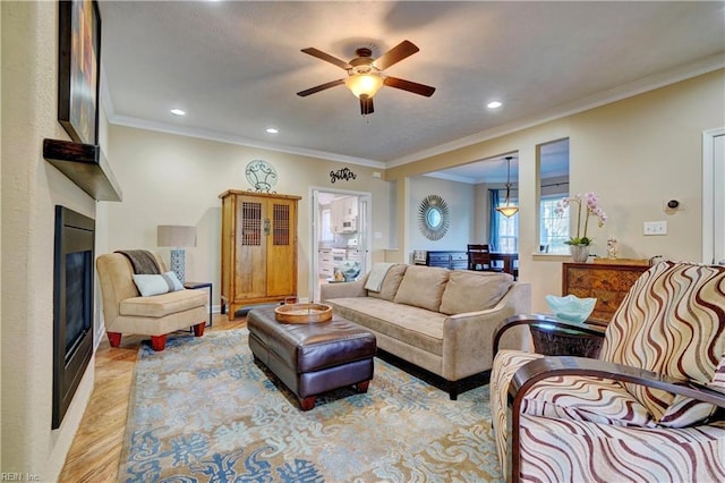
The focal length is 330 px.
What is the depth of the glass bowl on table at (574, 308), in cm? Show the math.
Opposite edges: (545, 298), (595, 305)
Real size ≈ 29.8 cm
Size in the image = √((595 − 545)² + (305 − 298)²) = 50 px
Distance from the camera = focal length × real size / size in the image = 330 × 29.8 / 50 = 196.7 cm
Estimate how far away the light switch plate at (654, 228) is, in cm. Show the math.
Opposite edges: (643, 228), (667, 228)
Real size ≈ 22.8 cm
Size in the image = 667 − 643 = 24 px
Distance from the camera = focal length × real size / size in the image = 330 × 22.8 / 24 = 313.5 cm
